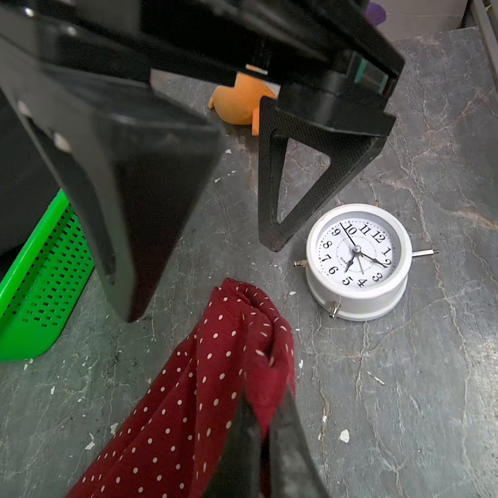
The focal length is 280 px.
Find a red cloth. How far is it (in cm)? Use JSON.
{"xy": [160, 459], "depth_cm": 20.3}
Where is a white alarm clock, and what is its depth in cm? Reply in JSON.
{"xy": [359, 241], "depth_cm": 23.7}
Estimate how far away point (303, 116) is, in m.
0.085
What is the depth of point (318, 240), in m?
0.243
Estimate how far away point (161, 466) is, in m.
0.201
